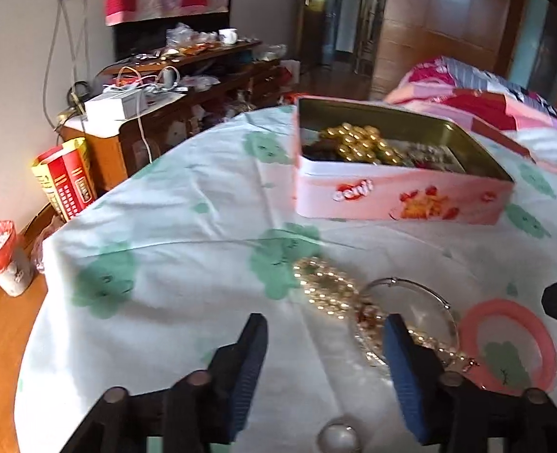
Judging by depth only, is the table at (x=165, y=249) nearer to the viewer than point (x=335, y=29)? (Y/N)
Y

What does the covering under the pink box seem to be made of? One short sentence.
It seems to be made of fabric.

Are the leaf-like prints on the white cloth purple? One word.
Green

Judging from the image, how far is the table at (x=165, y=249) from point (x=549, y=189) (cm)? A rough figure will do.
Looks like 44 centimetres.

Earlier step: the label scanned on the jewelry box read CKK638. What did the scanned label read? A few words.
It read CKK638.

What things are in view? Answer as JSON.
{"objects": ["pink box", "gold beads", "beaded jewelry", "thin bangle", "pink ring", "white cloth with green prints", "red and yellow packet", "white box with cables", "black gripper fingers"]}

